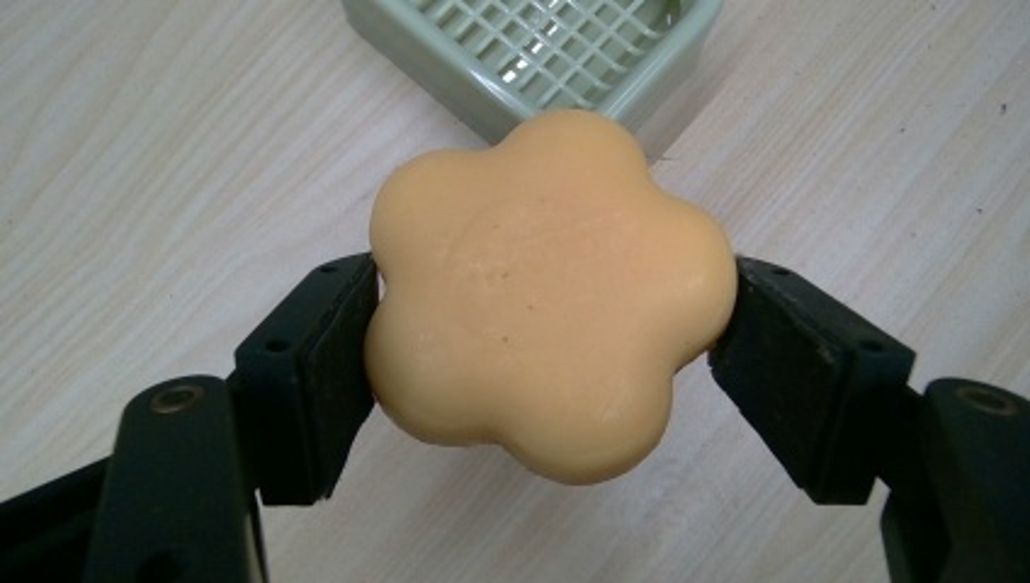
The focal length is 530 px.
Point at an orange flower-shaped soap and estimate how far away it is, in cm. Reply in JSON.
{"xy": [559, 273], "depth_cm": 8.0}
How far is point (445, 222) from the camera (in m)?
0.084
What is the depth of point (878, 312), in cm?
18.0
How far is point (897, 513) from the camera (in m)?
0.068
